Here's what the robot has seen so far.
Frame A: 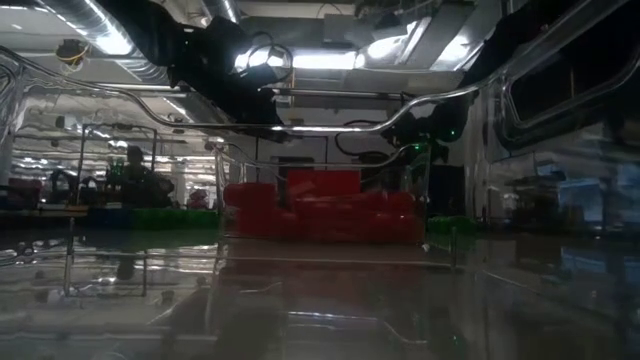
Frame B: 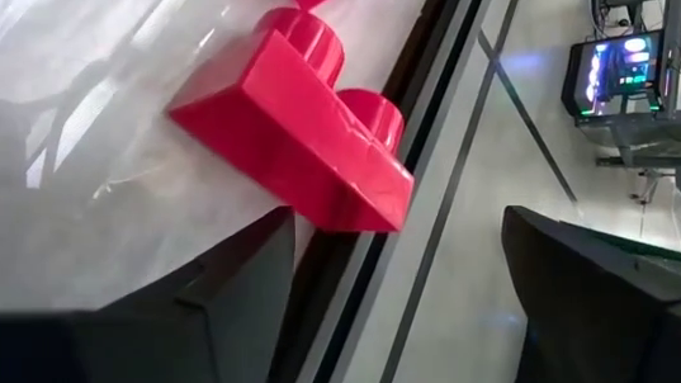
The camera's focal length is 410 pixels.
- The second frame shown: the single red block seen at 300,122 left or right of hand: left
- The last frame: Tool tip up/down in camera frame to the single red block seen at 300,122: up
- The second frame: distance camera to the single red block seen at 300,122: 10.2 cm
